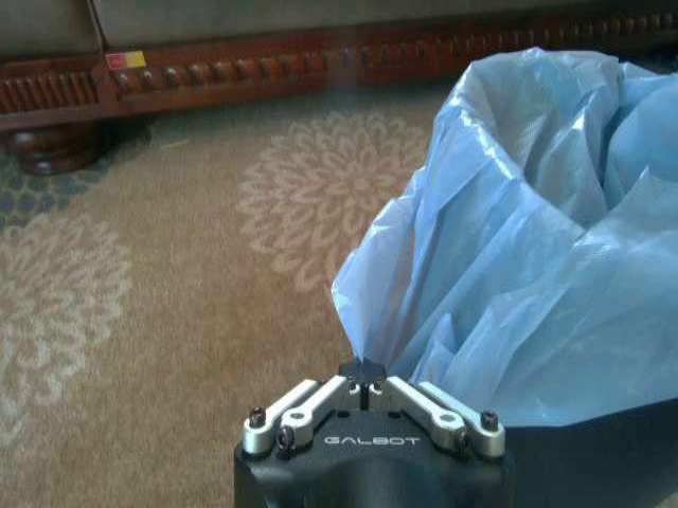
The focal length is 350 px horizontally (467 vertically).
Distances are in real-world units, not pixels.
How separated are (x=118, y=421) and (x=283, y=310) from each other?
0.209 m

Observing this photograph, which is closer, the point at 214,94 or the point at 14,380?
the point at 14,380

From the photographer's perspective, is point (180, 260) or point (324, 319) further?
point (180, 260)

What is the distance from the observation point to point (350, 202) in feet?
2.015

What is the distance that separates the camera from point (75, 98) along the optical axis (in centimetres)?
57.2

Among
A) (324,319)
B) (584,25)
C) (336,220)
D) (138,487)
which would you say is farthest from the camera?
(584,25)

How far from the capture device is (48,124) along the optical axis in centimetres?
57.7

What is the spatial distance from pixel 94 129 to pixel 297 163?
39.6cm

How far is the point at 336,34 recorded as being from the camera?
0.652 meters

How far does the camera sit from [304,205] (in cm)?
60.7

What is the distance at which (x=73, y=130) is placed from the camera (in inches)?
25.05

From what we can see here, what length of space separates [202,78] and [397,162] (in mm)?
379

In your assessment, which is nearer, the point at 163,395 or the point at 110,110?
the point at 163,395

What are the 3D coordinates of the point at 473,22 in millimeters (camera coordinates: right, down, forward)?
(265, -364, 715)

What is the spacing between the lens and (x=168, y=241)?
0.548m

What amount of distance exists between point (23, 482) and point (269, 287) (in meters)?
0.294

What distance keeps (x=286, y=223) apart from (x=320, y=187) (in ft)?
0.315

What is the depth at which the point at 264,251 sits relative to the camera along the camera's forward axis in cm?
54.0

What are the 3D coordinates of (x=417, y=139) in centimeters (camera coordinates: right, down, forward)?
(15.6, -19.0, 74.3)

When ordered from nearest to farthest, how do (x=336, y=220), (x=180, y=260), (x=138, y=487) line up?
(x=138, y=487) < (x=180, y=260) < (x=336, y=220)

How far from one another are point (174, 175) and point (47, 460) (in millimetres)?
407

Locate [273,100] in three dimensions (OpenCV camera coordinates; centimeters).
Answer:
(-17.2, -28.5, 83.6)

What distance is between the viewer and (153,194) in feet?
2.025
